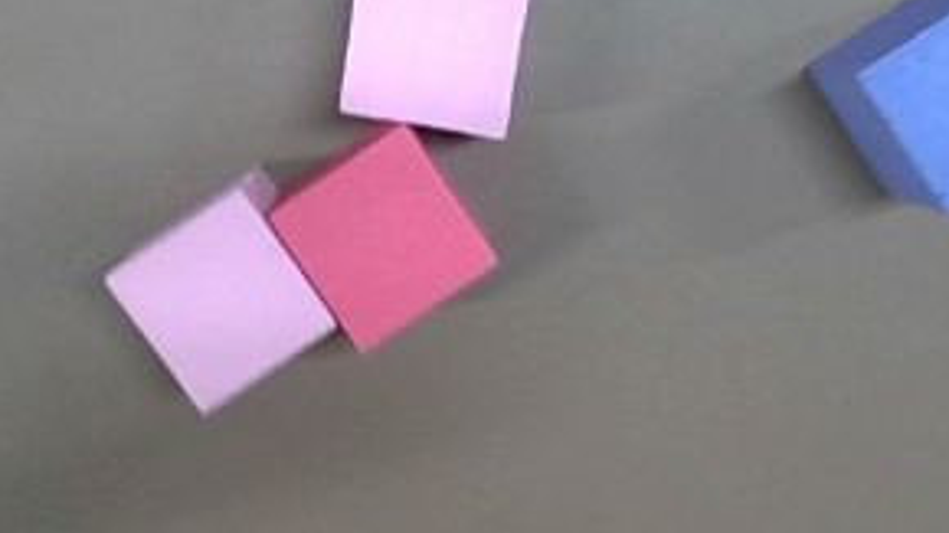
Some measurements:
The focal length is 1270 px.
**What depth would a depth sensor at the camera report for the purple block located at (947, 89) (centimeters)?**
approximately 43.4 cm

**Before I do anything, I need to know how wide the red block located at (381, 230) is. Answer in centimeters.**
approximately 5.8 cm

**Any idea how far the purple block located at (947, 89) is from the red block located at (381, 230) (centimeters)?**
approximately 20.1 cm

